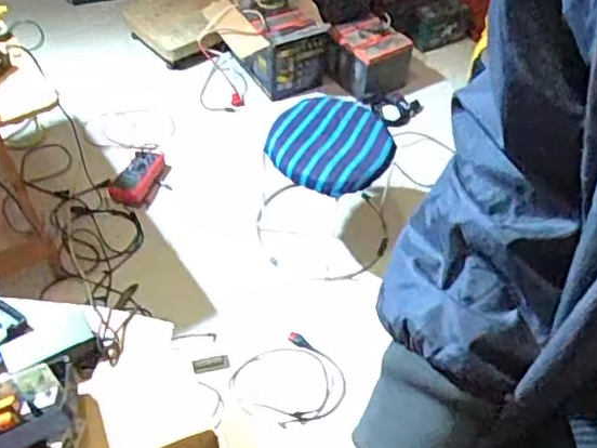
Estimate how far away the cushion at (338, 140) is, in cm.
154.3
